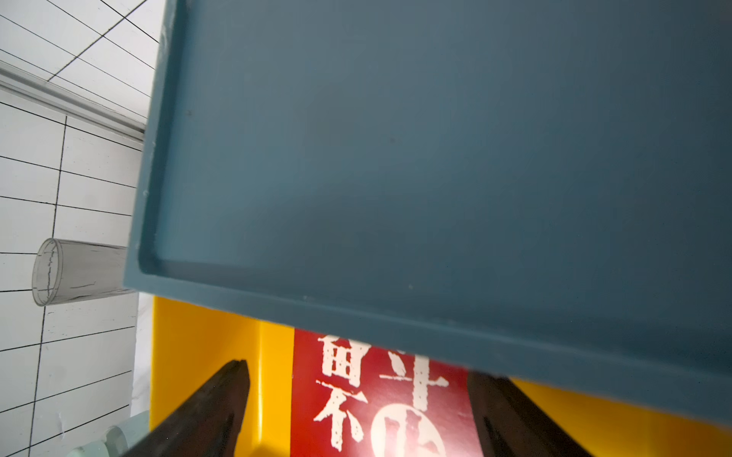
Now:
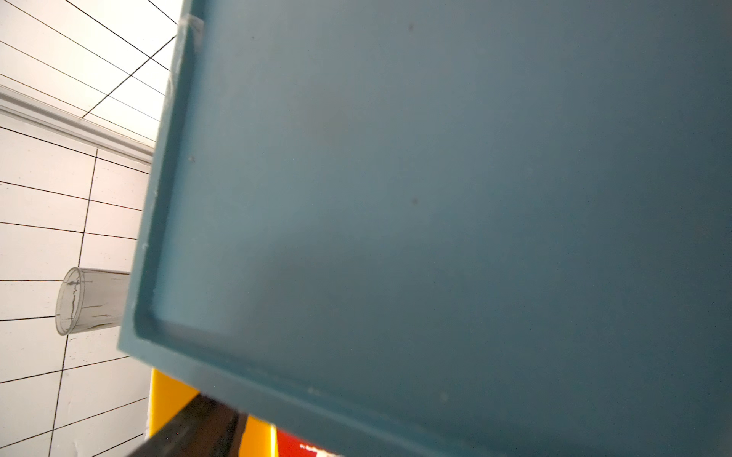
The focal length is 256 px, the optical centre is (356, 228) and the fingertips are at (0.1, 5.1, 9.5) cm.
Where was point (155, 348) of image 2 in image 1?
[161, 280]
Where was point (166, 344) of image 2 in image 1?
[172, 276]
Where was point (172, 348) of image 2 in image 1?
[178, 278]
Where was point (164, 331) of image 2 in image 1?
[167, 268]
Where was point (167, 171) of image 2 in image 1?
[165, 123]
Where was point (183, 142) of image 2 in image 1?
[179, 96]
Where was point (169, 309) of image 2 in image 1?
[171, 249]
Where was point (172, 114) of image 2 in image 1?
[167, 67]
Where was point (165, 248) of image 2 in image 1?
[164, 195]
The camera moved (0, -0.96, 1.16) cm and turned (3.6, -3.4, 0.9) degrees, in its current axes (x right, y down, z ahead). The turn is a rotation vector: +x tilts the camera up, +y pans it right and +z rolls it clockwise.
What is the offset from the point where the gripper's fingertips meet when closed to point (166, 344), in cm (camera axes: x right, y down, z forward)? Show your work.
Same point in image 1: (172, 276)
Lens distortion: small, but non-square pixels can throw off triangulation
Depth ≈ 7.9 cm
Right of the camera ≈ -5.9 cm
Down from the camera ≈ 3.3 cm
From the fingertips = (right, down, depth) - fingertips = (-5.9, 3.3, 7.9) - (0.1, 5.1, 9.5) = (-6.0, -1.8, -1.6) cm
Between the fingers? no
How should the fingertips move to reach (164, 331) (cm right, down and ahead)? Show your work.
Same point in image 1: (167, 268)
Lens distortion: small, but non-square pixels can throw off triangulation
Depth ≈ 8.5 cm
Right of the camera ≈ -6.4 cm
Down from the camera ≈ 3.2 cm
From the fingertips = (right, down, depth) - fingertips = (-6.4, 3.2, 8.5) - (0.1, 5.1, 9.5) = (-6.5, -1.9, -1.0) cm
Between the fingers? no
